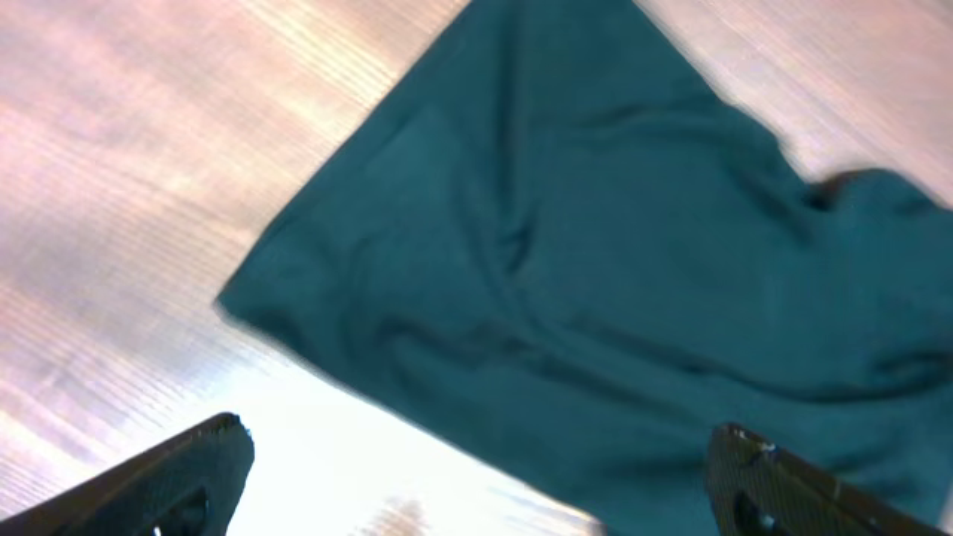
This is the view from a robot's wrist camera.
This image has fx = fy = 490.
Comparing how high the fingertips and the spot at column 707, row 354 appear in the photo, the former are lower.
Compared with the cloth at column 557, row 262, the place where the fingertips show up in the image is lower.
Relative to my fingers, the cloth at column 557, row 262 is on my right.
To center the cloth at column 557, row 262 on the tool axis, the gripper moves 6.4 cm right and 9.5 cm down.
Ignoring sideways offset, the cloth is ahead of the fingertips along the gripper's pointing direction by 28.3 cm.
